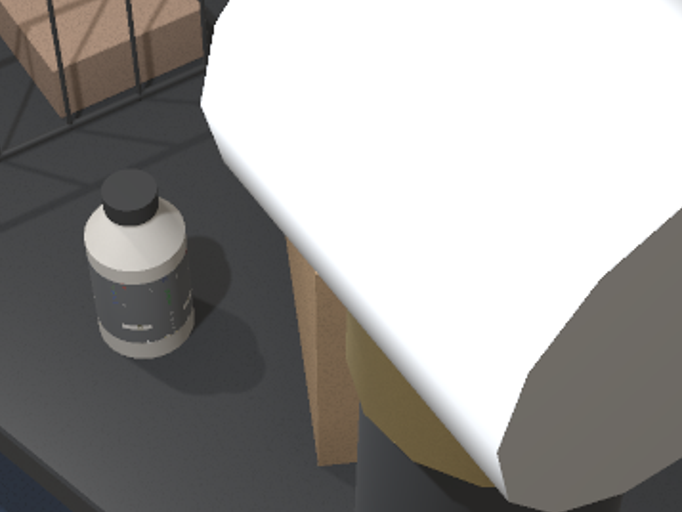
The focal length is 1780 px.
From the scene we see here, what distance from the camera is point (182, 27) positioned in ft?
3.772

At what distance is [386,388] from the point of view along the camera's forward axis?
16.71 inches

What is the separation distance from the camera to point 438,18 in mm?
364

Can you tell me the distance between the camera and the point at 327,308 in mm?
871

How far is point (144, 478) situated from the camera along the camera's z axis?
976 millimetres
